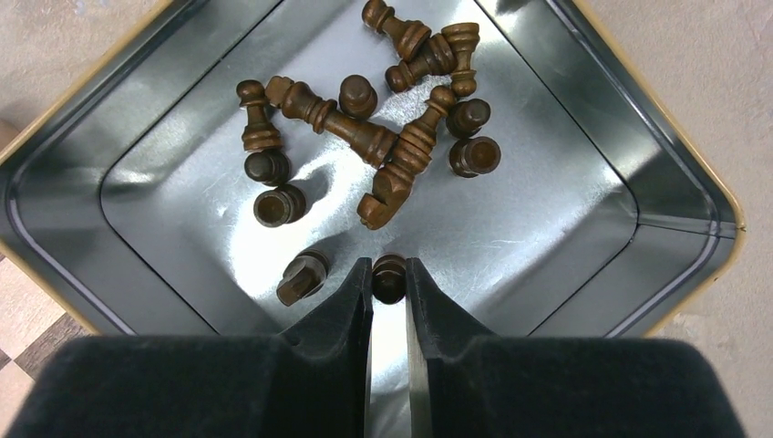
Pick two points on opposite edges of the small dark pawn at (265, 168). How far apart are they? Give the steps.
Physical size ≈ 1.9 cm
Endpoints: (244, 168), (289, 168)
Size in the image = 289 - 244 = 45 px
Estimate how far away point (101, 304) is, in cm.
13.2
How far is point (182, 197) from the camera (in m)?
0.171
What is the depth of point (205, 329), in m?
0.174
